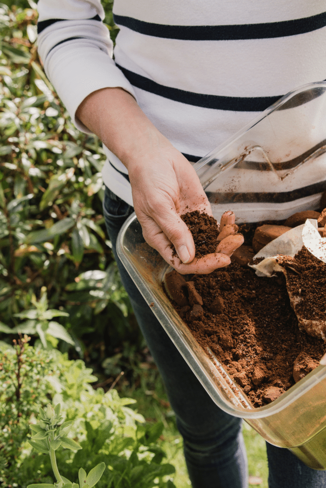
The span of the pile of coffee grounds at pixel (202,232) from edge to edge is 0.047m.
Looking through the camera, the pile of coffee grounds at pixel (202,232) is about 0.504m away.
